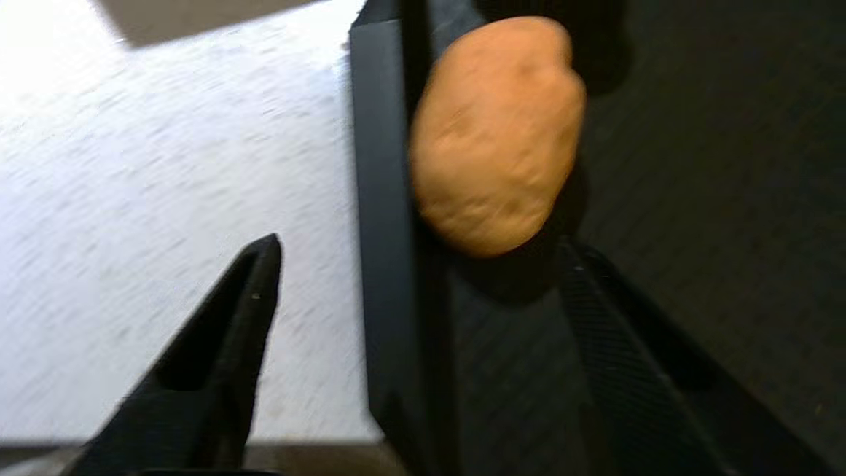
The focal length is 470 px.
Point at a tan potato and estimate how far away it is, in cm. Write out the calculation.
Location: (496, 135)
Edge pixels: (415, 117), (575, 150)
Apparent size = sqrt((575 - 415)**2 + (150 - 117)**2) = 163 px
Real size ~ 6.3 cm
Distance from the camera = focal length * real size / apparent size = 470 * 6.3 / 163 = 18.2 cm
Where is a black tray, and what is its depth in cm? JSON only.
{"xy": [380, 219], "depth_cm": 21.2}
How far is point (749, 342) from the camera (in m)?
0.197
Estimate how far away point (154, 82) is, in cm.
26.9
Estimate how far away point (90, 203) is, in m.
0.270
